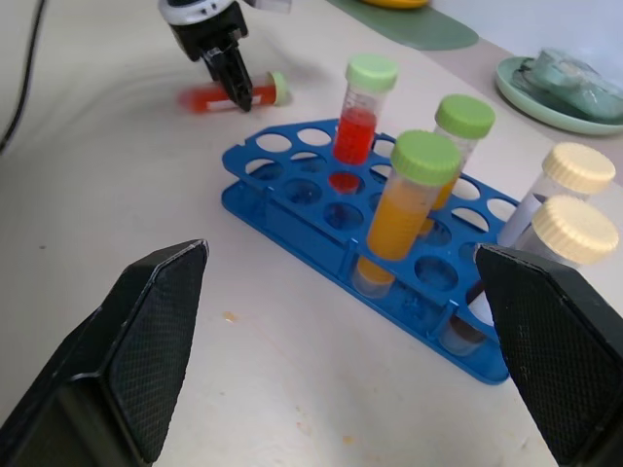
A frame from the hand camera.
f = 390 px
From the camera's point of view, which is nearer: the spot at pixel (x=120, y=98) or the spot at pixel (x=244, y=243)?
the spot at pixel (x=244, y=243)

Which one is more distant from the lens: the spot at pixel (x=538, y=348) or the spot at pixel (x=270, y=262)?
the spot at pixel (x=270, y=262)

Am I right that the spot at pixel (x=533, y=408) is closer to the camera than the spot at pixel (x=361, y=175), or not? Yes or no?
yes

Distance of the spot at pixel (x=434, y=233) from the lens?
27.8cm

